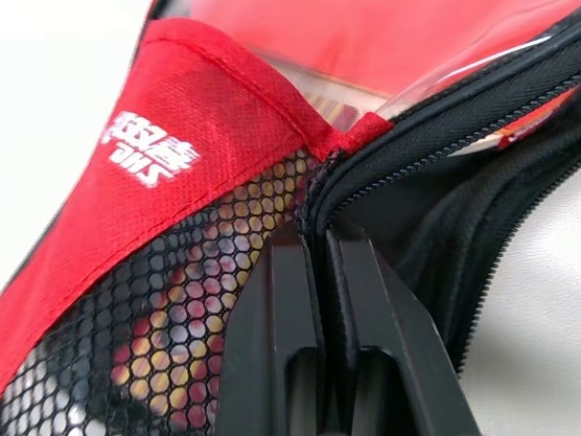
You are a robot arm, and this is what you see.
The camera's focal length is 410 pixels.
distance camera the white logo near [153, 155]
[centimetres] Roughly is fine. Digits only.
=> 10
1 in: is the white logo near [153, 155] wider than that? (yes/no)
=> no
